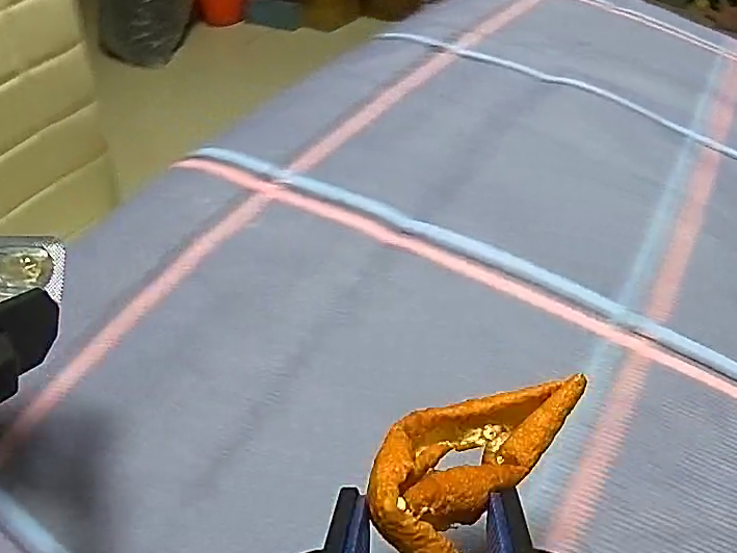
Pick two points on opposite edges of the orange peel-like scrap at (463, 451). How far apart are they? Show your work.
Actual size ≈ 2.6 cm
Edges: (402, 419), (519, 480)
Apparent size = √((519 - 402)² + (480 - 419)²) = 132 px
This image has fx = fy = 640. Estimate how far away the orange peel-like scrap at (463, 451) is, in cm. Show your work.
Distance = focal length · actual size / apparent size = 640 · 2.6 / 132 = 12.6 cm
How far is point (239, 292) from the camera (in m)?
0.22
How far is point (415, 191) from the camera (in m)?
0.26
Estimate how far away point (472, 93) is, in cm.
31.8
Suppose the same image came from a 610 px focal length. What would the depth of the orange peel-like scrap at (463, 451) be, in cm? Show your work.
Distance = focal length · actual size / apparent size = 610 · 2.6 / 132 = 12.0 cm
